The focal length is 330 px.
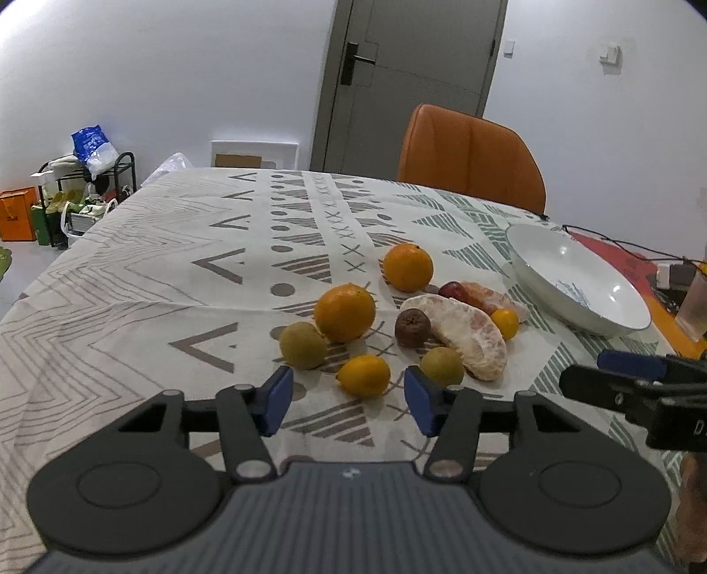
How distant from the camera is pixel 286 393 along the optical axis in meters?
0.121

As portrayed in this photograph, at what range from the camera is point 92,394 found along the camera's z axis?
0.135m

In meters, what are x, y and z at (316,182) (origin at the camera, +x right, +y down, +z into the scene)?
(-0.050, -0.165, 0.463)

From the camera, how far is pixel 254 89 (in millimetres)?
1350

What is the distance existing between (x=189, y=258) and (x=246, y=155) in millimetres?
1488

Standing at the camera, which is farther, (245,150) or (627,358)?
(245,150)

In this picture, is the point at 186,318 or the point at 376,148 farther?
the point at 376,148

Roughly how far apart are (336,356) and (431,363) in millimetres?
59

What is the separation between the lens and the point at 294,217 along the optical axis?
35.0cm

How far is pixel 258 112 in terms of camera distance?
1425 millimetres

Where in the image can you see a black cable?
[640, 254]

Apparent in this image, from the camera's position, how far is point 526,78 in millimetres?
1141

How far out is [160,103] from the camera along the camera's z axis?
1.279 meters

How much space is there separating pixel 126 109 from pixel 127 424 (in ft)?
6.341

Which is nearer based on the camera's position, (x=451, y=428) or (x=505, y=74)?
(x=451, y=428)

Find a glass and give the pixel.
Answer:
(696, 305)

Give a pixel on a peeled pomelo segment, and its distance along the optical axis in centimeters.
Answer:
(464, 335), 22.0 centimeters

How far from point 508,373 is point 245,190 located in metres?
0.372

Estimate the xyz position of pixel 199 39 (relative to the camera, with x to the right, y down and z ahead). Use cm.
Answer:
(-74.6, -126.5, 112.3)

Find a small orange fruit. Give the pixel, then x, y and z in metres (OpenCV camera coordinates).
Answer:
(363, 375), at (0.007, 0.043, 0.173)

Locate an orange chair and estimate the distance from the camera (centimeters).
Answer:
(468, 155), 79.0 centimeters

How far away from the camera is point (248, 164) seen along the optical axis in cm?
153.5

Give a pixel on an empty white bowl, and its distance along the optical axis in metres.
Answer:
(574, 282), 0.349 metres
